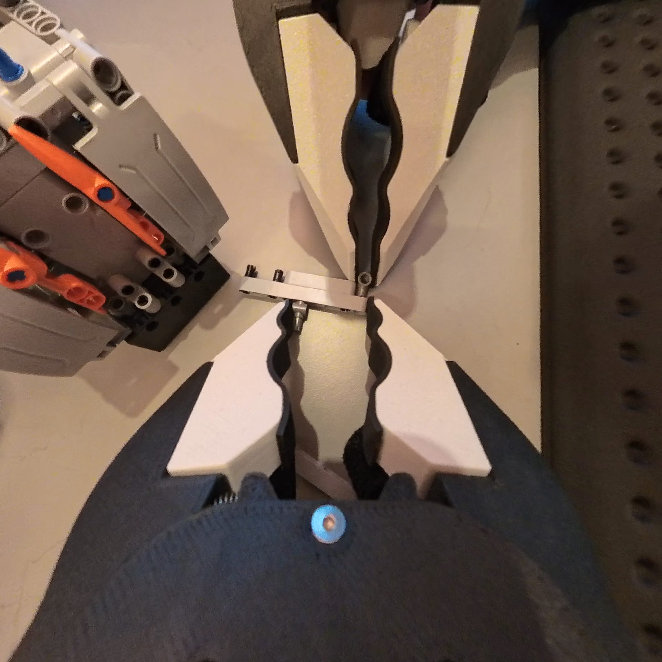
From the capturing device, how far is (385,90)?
10.1 cm

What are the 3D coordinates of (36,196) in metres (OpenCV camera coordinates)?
(-0.088, -0.040, 0.083)

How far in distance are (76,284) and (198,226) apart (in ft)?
0.158

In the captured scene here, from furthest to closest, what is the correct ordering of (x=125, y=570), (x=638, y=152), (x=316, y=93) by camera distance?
1. (x=638, y=152)
2. (x=316, y=93)
3. (x=125, y=570)

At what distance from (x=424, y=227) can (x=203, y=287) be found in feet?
0.427

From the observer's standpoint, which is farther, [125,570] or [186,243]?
[186,243]

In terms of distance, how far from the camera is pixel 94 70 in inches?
2.93

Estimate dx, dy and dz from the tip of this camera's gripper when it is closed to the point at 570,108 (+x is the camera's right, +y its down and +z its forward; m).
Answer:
(0.142, -0.116, 0.013)

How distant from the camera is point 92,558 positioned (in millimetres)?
48

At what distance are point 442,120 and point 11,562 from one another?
266mm

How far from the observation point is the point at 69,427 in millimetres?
142

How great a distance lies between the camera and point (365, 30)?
0.349 feet

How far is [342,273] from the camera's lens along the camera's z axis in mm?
160

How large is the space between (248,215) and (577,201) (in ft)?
0.605

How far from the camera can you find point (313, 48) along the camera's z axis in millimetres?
94

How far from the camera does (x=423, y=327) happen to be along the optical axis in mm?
152

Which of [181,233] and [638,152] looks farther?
[638,152]

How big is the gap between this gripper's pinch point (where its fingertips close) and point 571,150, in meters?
0.162

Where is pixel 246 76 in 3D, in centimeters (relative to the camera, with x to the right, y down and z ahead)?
(-5.9, -17.9, 19.6)

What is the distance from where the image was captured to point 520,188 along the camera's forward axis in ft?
0.557

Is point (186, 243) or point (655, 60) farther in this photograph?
point (655, 60)

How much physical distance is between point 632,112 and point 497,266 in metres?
0.114

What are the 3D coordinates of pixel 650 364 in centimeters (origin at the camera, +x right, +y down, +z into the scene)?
(14.4, 1.5, 12.5)

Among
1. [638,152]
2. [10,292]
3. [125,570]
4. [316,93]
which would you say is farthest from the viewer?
[638,152]

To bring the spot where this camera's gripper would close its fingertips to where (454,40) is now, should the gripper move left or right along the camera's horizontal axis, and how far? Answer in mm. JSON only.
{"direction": "right", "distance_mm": 41}

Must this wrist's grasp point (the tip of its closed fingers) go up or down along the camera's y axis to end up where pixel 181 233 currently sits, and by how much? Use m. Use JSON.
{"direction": "up", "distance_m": 0.023}

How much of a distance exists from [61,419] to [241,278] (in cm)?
11.7
